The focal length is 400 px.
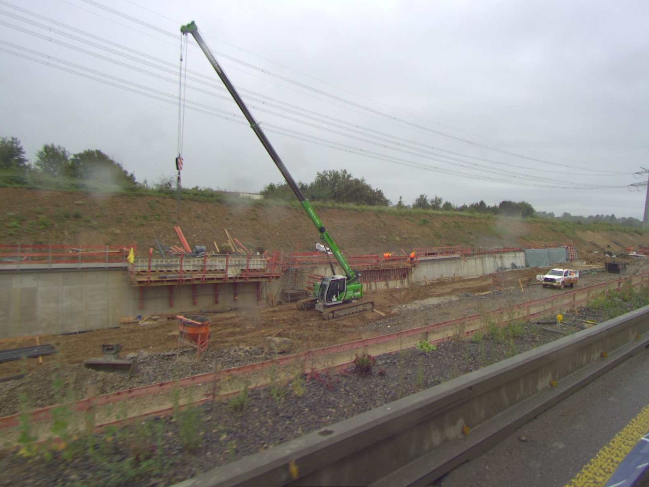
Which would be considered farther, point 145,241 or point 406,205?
point 406,205

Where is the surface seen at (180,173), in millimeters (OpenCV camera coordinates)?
(-7899, -3706, 22177)

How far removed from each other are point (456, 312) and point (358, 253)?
18174mm

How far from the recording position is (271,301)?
115 feet

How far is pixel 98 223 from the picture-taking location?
33.4 m

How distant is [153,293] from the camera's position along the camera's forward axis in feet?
97.2

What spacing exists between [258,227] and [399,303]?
56.9 feet

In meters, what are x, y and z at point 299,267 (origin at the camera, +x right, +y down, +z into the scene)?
(-2.18, 2.03, 35.27)

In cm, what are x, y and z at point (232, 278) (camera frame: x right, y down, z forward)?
(-703, 255, 3113)

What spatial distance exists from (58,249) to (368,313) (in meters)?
22.6

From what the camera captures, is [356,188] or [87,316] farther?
[356,188]

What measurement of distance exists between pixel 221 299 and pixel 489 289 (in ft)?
86.3

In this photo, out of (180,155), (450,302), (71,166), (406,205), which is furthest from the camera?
(406,205)

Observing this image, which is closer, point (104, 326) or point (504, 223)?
point (104, 326)

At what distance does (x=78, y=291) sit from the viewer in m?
26.9

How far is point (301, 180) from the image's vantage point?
250 feet

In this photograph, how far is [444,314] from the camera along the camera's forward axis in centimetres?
2786

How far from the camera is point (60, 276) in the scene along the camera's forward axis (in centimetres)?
2645

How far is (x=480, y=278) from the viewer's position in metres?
47.1

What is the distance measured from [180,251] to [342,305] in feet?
48.8

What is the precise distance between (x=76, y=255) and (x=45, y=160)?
143ft

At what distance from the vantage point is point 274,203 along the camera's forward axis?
47646 mm

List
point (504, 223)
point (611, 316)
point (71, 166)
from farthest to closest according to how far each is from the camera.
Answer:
point (504, 223) > point (71, 166) > point (611, 316)
